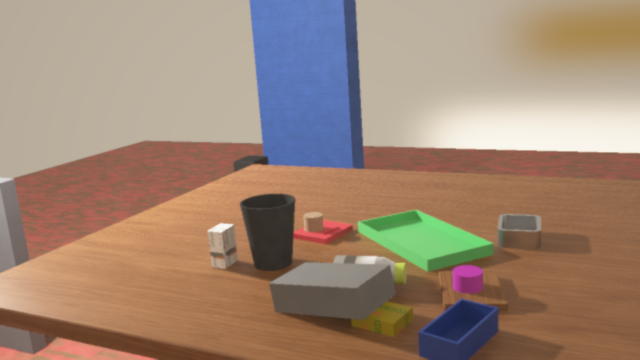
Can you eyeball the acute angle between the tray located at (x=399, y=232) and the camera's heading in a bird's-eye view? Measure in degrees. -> 23
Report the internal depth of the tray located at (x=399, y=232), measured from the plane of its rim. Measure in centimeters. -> 1.7
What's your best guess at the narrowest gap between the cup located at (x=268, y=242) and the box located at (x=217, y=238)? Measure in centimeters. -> 2.7
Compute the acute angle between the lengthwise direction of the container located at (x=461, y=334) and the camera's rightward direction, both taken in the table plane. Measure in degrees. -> 50
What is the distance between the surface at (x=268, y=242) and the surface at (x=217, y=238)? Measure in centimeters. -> 9.1
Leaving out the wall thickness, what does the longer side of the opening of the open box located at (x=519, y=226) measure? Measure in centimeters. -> 7.6
